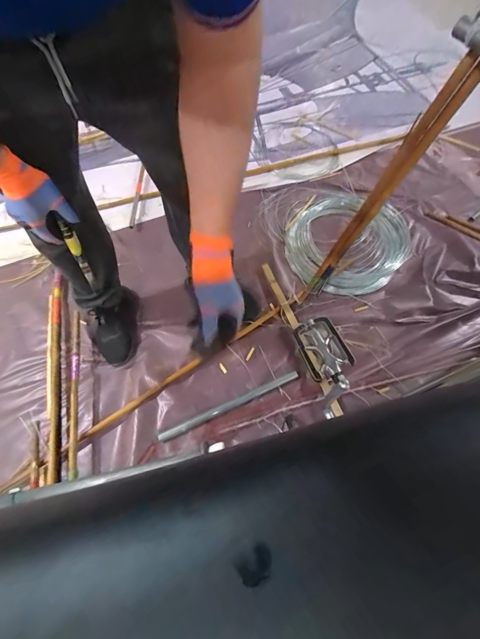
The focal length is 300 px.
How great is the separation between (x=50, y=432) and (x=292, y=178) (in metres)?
1.349

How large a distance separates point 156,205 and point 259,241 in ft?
1.773

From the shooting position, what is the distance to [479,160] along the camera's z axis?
135.3 centimetres

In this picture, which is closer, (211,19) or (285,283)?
(211,19)

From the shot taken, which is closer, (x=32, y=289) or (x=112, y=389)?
(x=112, y=389)

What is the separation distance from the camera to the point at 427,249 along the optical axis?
1178 mm

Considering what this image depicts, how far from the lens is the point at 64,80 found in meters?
0.430

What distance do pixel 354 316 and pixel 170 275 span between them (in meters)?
0.915

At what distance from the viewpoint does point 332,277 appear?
3.669 feet

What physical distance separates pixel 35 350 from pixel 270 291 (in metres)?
0.829

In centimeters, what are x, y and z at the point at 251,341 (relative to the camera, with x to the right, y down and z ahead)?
(3.8, 7.1, 98.7)

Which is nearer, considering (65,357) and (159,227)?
(65,357)

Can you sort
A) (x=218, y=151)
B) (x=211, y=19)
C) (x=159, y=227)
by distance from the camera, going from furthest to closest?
(x=159, y=227)
(x=218, y=151)
(x=211, y=19)

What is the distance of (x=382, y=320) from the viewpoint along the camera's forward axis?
1.029 metres

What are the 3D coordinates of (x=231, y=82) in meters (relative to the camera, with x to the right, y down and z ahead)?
(-0.010, -0.275, 0.349)

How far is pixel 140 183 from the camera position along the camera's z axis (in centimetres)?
134.5

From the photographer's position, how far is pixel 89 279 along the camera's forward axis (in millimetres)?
581

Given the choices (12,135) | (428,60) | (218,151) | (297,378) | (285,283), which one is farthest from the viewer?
(428,60)

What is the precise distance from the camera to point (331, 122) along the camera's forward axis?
60.11 inches

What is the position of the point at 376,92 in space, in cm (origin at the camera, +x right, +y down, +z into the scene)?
(79.3, -131.9, 174.5)

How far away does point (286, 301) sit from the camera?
1034 millimetres

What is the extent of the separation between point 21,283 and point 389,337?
4.370 ft

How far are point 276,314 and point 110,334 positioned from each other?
535 mm
